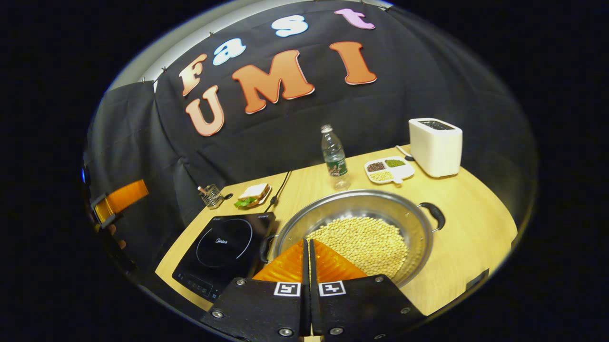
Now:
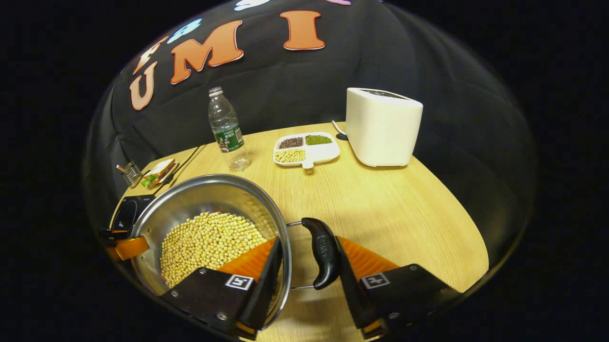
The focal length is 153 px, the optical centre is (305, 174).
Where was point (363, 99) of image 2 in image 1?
[425, 132]
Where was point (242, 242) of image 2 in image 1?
[376, 231]
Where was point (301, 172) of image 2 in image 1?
[393, 186]
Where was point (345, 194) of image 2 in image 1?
[425, 197]
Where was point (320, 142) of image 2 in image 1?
[398, 164]
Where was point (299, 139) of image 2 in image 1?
[381, 164]
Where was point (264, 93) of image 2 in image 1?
[339, 125]
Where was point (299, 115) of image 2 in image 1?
[369, 142]
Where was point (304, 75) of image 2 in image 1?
[367, 108]
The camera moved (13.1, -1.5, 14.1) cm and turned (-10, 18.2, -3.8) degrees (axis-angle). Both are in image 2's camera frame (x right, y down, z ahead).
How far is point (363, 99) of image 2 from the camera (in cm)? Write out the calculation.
Same point in image 1: (425, 132)
Lens distortion: too large to triangulate
Depth ≈ 23.4 cm
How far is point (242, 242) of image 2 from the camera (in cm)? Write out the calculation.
Same point in image 1: (376, 231)
Lens distortion: too large to triangulate
Depth ≈ 17.6 cm
